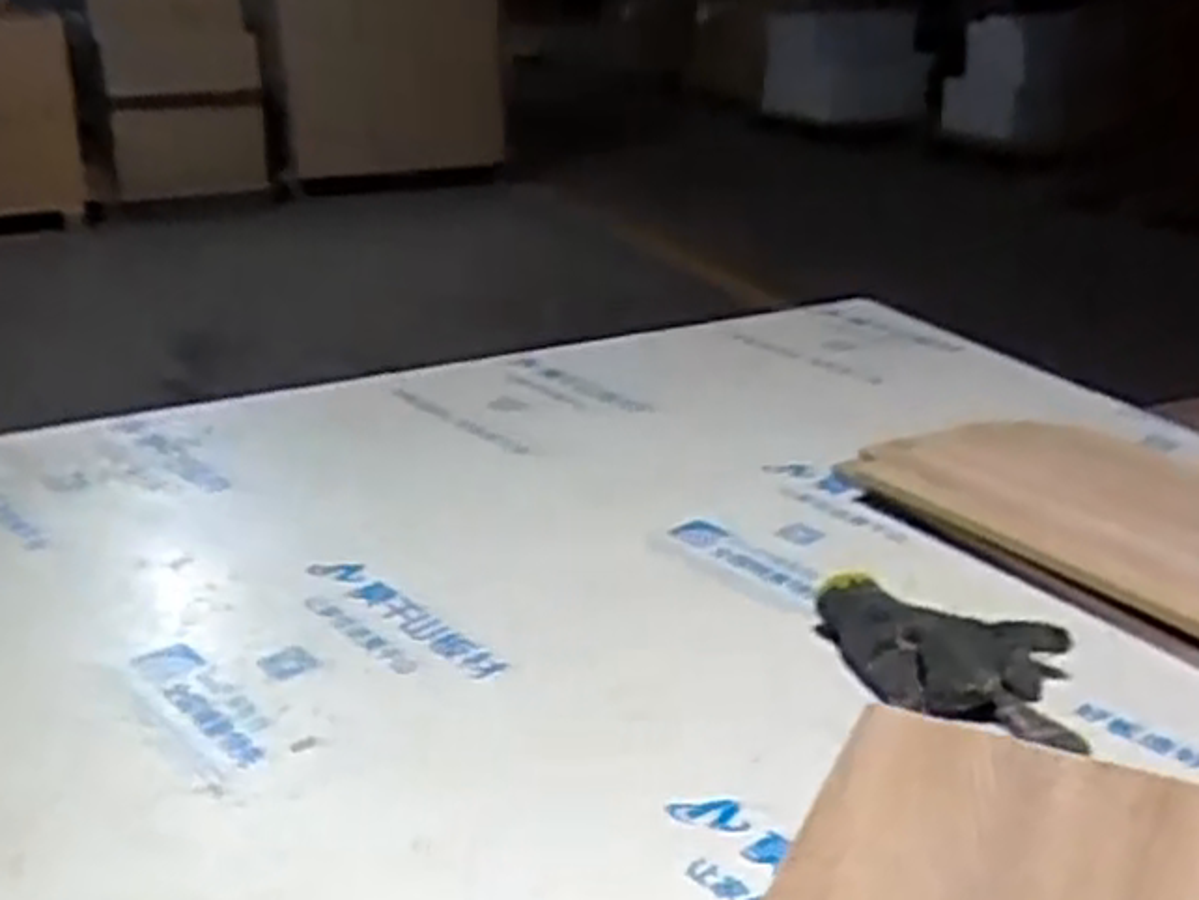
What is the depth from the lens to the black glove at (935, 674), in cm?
87.6
